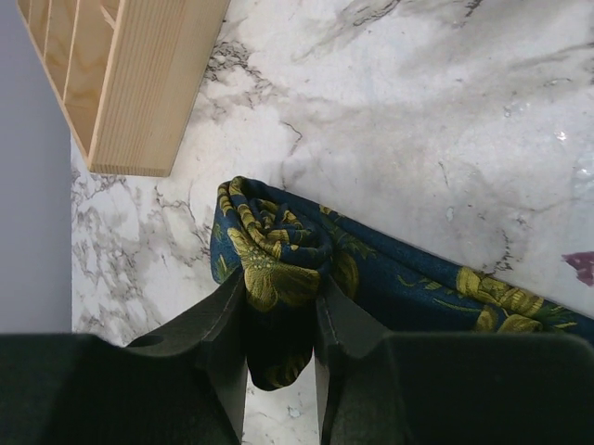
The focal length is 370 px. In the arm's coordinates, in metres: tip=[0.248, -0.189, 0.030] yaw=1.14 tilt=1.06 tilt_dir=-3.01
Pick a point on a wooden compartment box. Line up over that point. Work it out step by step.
Wooden compartment box: pixel (124, 62)
Going straight down, the gripper lands at: (319, 267)
Error right in the picture ≈ -0.100 m
Error up in the picture ≈ 0.106 m
Picture right, in the arm's axes = (cos(yaw), sin(yaw)) = (cos(1.14), sin(1.14)) = (0.418, 0.909)
Picture up, in the arm's axes = (-sin(yaw), cos(yaw)) = (-0.909, 0.418)
Move = error right · picture right + error up · picture up = -0.100 · (0.418, 0.909) + 0.106 · (-0.909, 0.418) = (-0.138, -0.047) m
New position = tip + move = (0.248, -0.189) + (-0.138, -0.047) = (0.110, -0.236) m
Distance to move = √((-0.138)² + (-0.047)²) = 0.146 m
Lined up before the move (within 0.02 m)? 0.146 ≥ 0.02, so no
